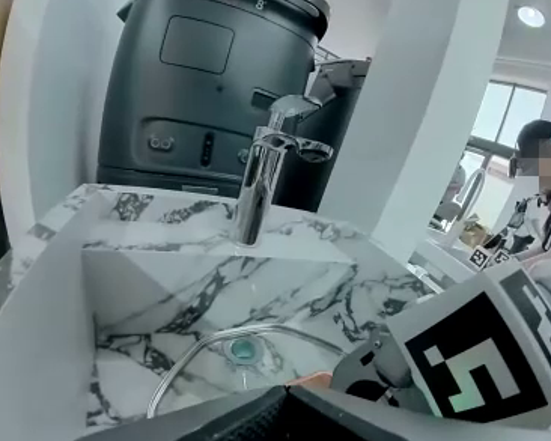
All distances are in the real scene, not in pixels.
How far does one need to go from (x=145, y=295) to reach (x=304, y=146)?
0.242m

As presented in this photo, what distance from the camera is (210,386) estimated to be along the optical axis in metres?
0.216

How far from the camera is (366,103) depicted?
0.601 metres

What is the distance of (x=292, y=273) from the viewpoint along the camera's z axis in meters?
0.319

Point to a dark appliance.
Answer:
(210, 59)

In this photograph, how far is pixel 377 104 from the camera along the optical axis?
1.850 feet

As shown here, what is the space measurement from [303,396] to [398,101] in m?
0.624

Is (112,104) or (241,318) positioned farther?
(112,104)

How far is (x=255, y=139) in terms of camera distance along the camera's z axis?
274 millimetres

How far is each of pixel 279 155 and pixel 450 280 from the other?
591 mm

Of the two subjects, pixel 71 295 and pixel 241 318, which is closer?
pixel 71 295

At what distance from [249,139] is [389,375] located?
2.090ft

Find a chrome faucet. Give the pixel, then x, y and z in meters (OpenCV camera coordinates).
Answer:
(262, 175), at (-0.015, -0.055, 0.281)

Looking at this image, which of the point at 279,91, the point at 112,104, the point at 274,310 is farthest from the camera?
the point at 279,91

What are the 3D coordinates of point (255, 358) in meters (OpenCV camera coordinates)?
(-0.030, 0.189, 0.273)

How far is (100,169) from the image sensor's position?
0.547 m

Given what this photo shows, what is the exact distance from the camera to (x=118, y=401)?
0.164m

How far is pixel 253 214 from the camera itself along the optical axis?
296 mm

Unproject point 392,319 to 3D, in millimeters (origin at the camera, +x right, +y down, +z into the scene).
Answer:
(64, 51, 105)
